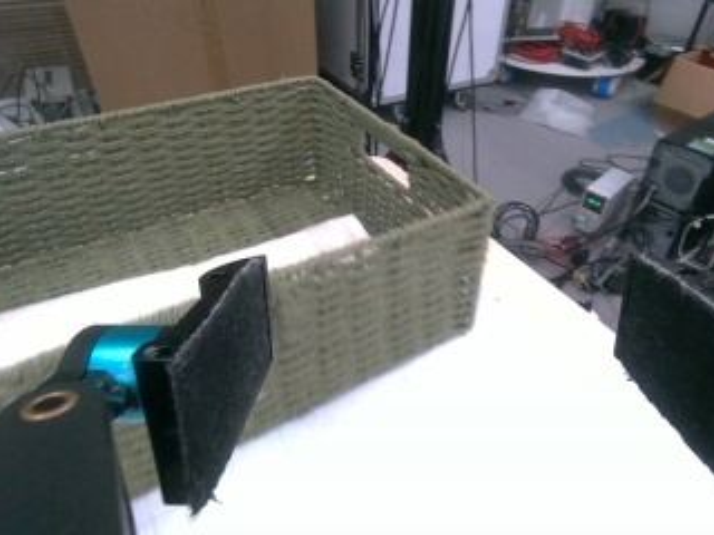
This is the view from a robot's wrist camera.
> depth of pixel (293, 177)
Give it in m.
0.53 meters
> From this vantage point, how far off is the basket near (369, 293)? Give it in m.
0.29 meters
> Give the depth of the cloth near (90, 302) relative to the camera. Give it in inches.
16 inches
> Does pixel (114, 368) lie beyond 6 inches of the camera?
No
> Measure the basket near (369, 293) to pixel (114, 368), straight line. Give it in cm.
22 centimeters
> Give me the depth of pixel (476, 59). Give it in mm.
2218 millimeters
